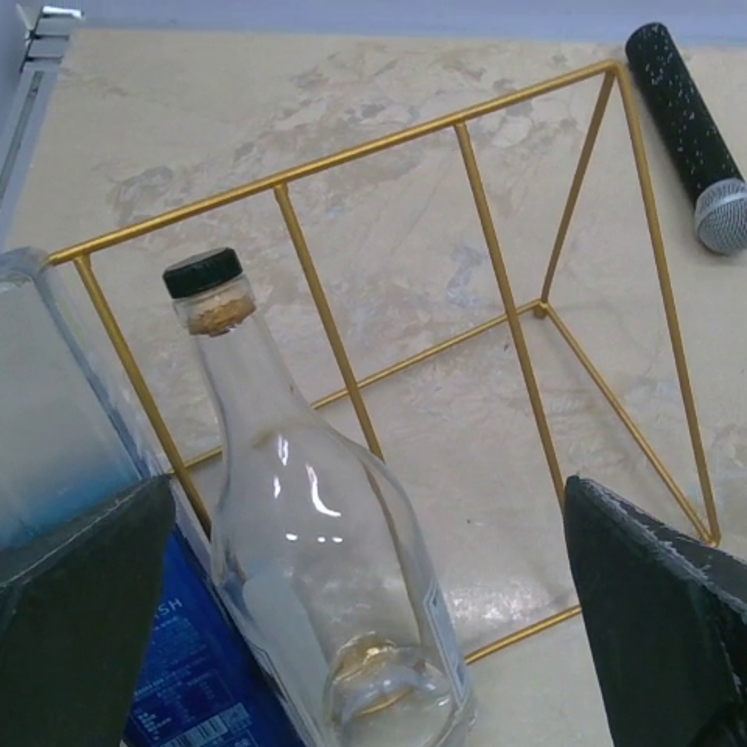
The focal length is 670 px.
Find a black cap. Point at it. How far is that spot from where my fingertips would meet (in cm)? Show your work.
Where the fingertips would meet: at (367, 489), depth ≈ 14.8 cm
Black cap: at (212, 268), depth ≈ 23.9 cm
Ahead = object depth - fingertip depth = 23.9 - 14.8 = 9.1 cm
Right of the fingertips ≈ -6.1 cm
Down from the fingertips ≈ -6.4 cm
Distance = √(ahead² + right² + down²) = √(9.1² + (-6.1)² + (-6.4)²) = 12.7 cm
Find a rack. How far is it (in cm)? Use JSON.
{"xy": [610, 70], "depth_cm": 30.5}
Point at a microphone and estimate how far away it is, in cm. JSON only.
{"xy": [730, 201], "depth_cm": 48.1}
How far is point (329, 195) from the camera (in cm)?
53.0
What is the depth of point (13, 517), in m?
0.226
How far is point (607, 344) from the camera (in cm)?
48.1
